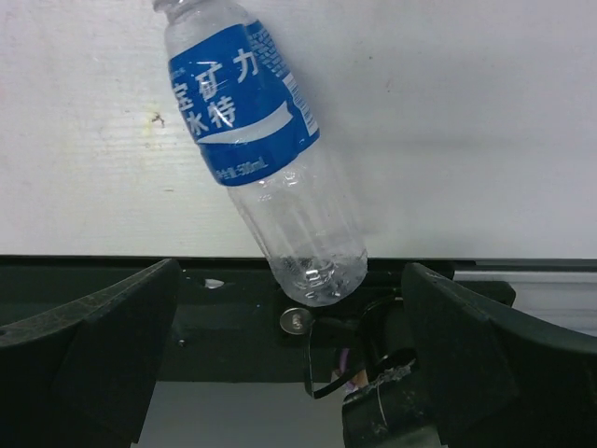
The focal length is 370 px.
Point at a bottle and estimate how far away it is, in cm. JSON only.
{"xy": [252, 123], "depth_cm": 17.6}
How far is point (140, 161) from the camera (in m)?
0.25
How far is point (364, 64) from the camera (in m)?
0.22
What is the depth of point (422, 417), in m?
0.18
